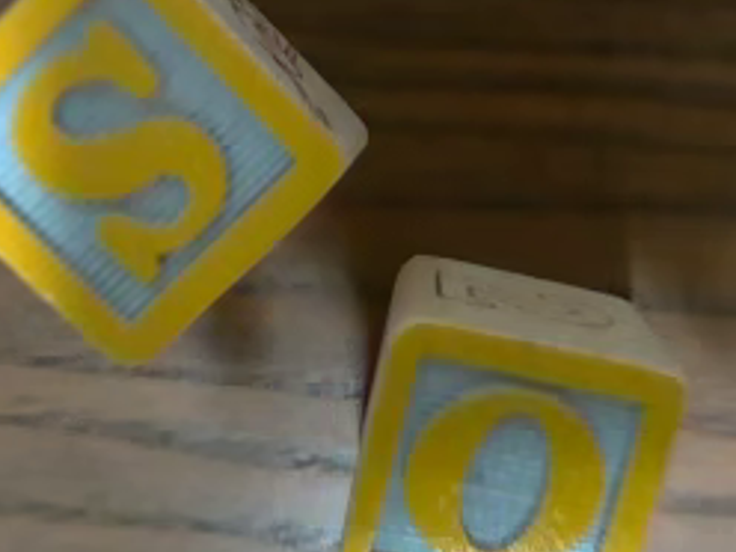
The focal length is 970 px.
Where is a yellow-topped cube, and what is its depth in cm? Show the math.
Location: (129, 138)
Opposite edges: (7, 14), (254, 262)
Size in pixels = √((254 - 7)² + (262 - 14)²) = 350 px
Physical size ≈ 3.0 cm
Depth = focal length × physical size / size in pixels = 970 × 3.0 / 350 = 8.3 cm
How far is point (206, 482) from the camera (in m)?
0.126
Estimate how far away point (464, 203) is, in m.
0.118
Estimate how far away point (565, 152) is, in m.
0.117
